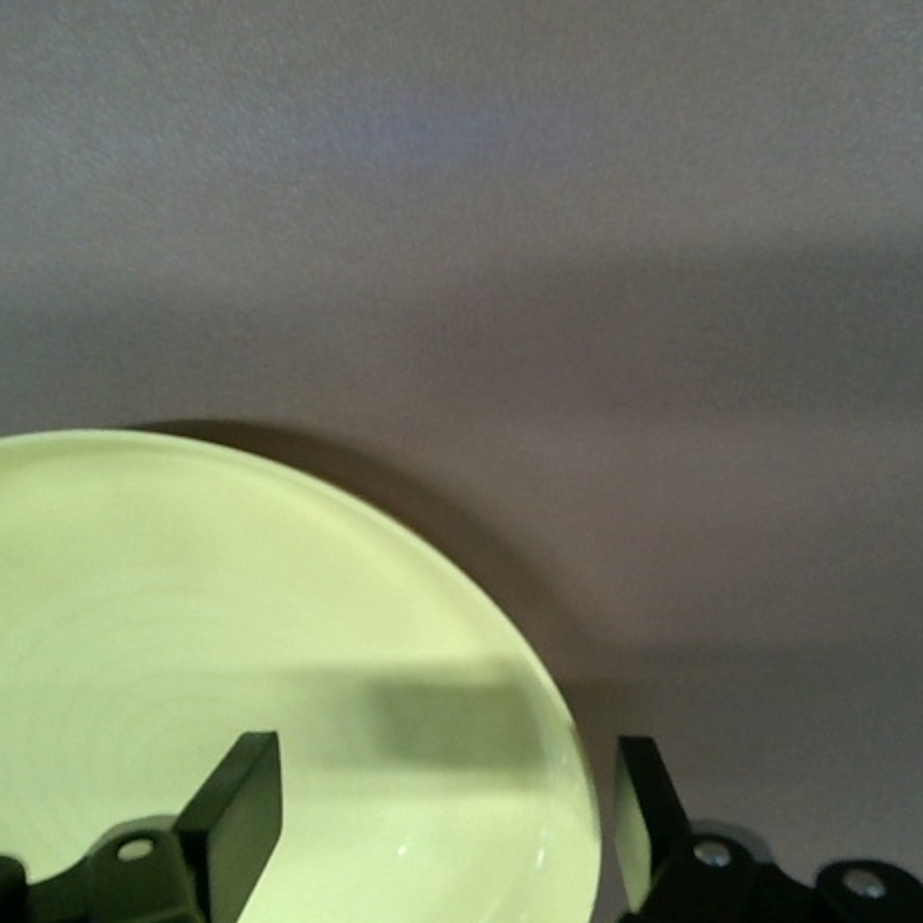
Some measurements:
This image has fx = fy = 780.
Tell me the horizontal and vertical moves to align the end effector with the yellow plate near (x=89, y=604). (Unit: centimeters) Just the number. Positive means right and down.
=> -7.9, -3.4
What's the z-distance of the yellow plate from the camera? (Unit: centimeters) Just the number.
=> 16.7
